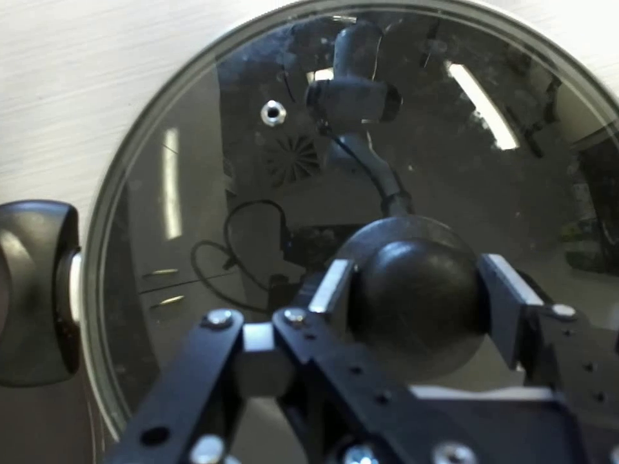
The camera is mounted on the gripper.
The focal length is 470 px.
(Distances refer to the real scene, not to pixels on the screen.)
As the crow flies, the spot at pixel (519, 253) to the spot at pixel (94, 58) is 11.4 in.
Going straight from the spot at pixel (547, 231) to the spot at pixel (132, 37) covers 11.0 in.
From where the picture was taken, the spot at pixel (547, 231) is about 8.0 in away.
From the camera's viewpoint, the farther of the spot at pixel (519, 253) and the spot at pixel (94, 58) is the spot at pixel (94, 58).
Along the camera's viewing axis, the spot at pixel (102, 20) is 12.6 in out.
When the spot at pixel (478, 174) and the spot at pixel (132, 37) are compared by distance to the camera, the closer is the spot at pixel (478, 174).
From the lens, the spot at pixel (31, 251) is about 8.3 in away.
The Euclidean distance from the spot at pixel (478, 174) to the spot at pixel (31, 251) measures 7.7 in.
